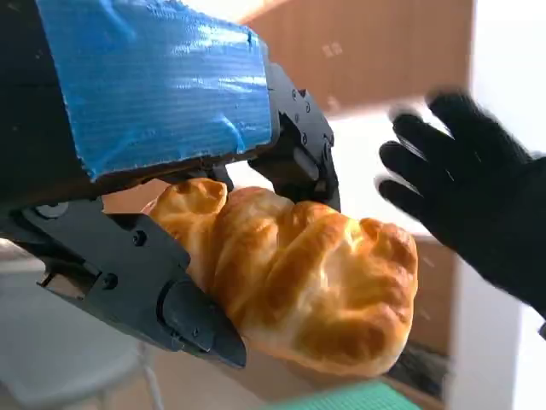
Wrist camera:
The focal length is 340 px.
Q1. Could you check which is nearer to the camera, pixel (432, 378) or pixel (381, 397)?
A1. Pixel (381, 397)

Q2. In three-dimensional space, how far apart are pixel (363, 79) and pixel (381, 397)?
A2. 1.66m

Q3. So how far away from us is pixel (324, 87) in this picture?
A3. 1.97m

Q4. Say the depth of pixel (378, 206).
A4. 1.83m

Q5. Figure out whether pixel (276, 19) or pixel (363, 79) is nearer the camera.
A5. Pixel (363, 79)

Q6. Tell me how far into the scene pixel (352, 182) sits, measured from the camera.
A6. 1.95m

